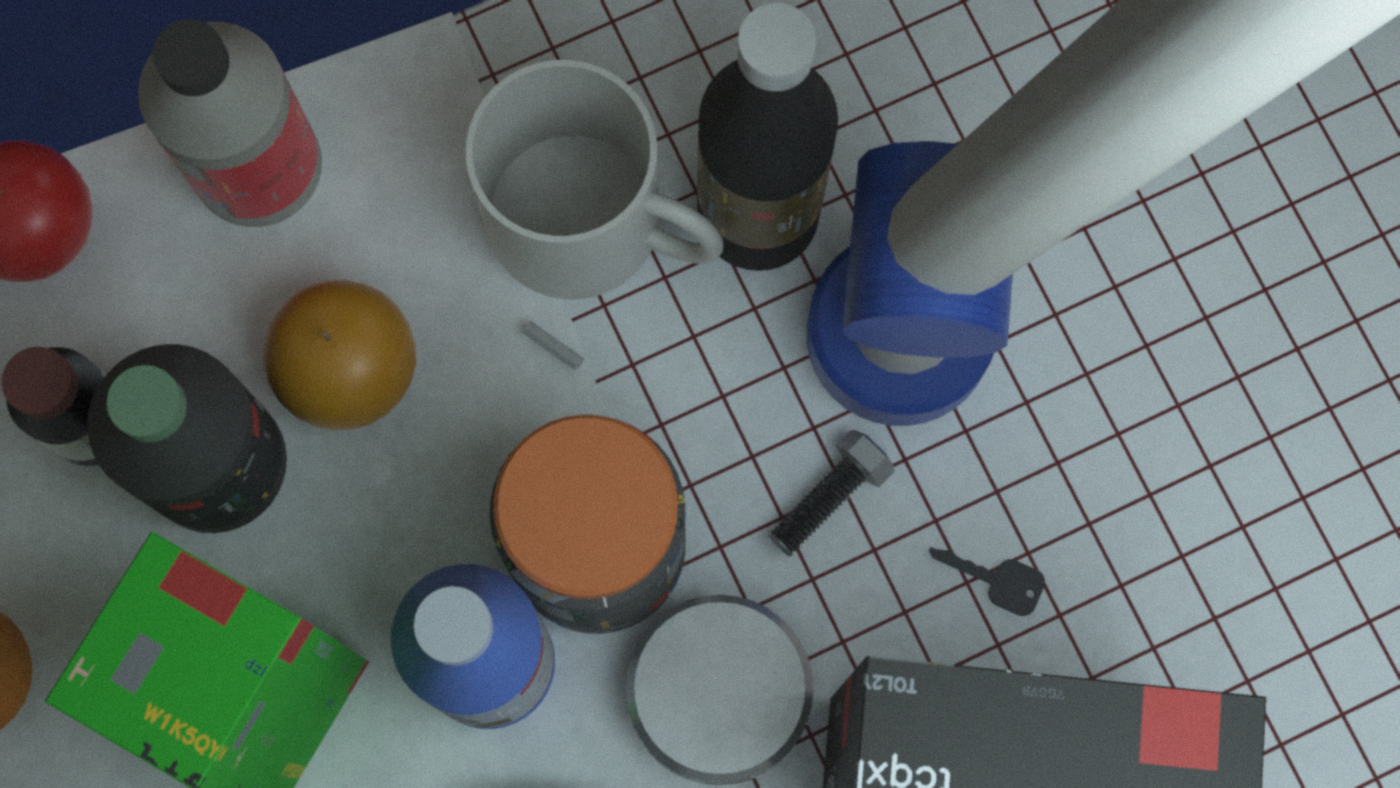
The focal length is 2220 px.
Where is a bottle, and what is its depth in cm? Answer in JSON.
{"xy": [473, 646], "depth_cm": 87.1}
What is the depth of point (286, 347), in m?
1.005
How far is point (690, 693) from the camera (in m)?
0.999
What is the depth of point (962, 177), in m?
0.807
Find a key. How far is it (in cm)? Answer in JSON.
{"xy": [1001, 581], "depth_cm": 104.3}
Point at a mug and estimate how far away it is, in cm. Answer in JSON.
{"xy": [574, 181], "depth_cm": 108.1}
